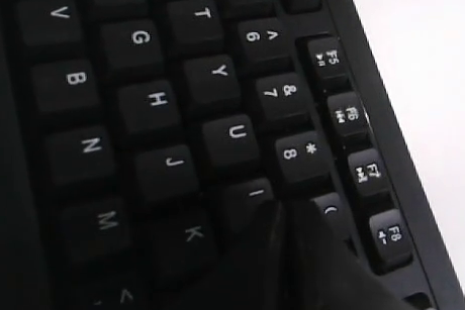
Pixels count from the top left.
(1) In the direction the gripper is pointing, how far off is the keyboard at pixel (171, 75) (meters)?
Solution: 0.04 meters
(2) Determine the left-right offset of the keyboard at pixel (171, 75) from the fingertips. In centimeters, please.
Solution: left: 3 centimeters
